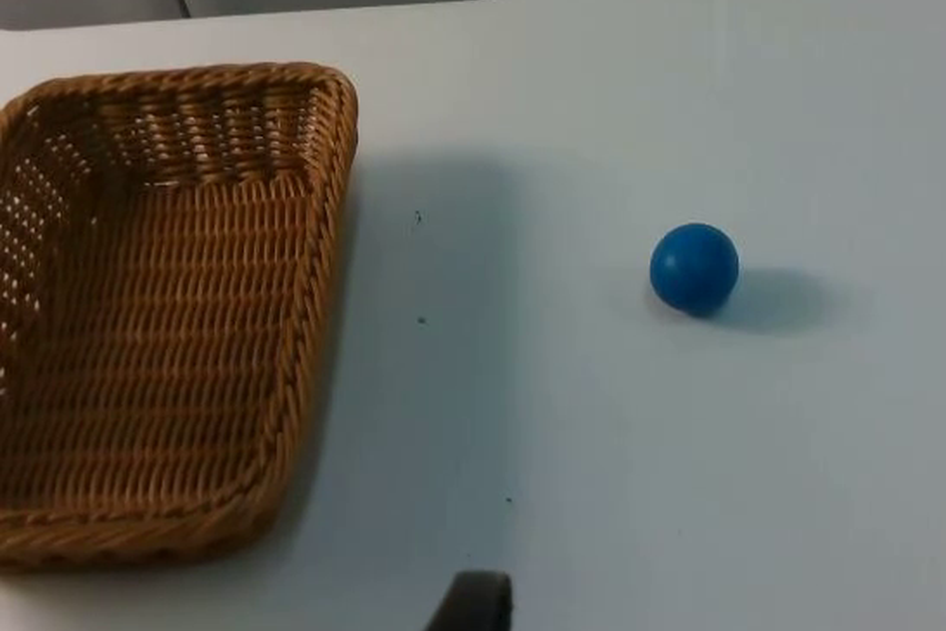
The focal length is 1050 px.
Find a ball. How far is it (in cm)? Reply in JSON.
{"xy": [692, 267], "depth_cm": 48.5}
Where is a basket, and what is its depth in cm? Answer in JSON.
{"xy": [331, 147], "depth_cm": 50.8}
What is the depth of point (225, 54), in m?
0.677
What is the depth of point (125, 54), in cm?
68.6
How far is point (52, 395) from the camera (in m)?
0.499
